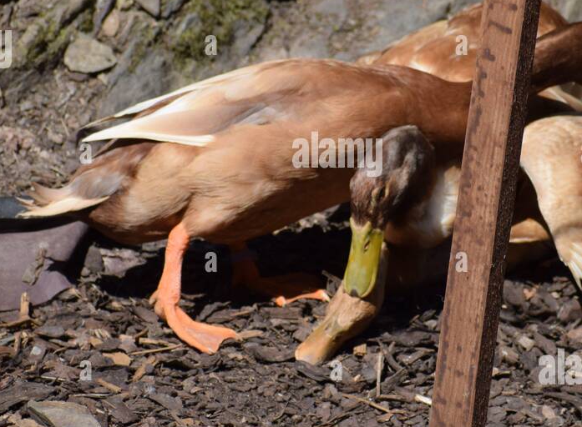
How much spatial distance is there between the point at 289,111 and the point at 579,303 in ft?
5.29

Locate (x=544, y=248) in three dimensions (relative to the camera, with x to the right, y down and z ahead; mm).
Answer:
(1254, 176, 4763)

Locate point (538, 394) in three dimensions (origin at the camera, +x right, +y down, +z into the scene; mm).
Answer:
(1005, 733, 3918)

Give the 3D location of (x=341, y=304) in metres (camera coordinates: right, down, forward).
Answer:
(0.22, 0.39, 4.21)

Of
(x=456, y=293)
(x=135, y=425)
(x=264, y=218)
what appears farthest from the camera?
(x=264, y=218)

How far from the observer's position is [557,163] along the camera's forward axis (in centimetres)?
438

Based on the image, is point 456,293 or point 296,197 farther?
point 296,197

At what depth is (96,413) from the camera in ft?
12.5

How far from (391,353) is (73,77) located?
2.77 m

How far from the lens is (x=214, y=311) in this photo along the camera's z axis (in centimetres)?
459

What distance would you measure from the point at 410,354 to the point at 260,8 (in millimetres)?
2724

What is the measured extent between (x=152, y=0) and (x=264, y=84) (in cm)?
189

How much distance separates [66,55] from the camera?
5.89 m

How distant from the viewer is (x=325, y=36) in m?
6.12

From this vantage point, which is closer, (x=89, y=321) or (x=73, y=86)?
(x=89, y=321)

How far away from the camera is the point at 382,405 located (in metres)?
3.90

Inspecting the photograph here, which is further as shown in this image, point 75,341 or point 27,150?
point 27,150

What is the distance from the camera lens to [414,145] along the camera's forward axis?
4235mm

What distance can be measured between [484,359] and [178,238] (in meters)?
2.04

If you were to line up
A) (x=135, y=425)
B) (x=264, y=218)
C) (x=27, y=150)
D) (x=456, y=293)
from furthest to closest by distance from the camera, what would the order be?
(x=27, y=150), (x=264, y=218), (x=135, y=425), (x=456, y=293)

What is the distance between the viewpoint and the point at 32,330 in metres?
4.36

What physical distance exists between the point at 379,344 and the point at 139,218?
122cm

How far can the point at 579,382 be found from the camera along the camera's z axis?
3.97 m
